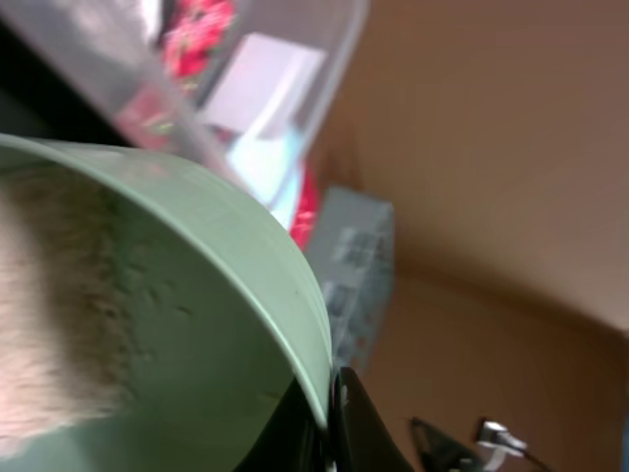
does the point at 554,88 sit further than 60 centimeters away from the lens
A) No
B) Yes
A
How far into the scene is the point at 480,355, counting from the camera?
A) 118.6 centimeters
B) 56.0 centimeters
A
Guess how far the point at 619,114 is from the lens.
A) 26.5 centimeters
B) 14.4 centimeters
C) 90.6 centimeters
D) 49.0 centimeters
D
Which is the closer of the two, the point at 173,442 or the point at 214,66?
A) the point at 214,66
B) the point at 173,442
B
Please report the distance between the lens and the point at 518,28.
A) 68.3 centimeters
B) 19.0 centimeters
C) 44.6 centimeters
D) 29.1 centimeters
C
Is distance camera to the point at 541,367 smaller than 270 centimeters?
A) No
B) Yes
B
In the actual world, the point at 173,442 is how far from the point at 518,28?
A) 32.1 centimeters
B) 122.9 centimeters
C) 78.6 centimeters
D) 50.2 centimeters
D
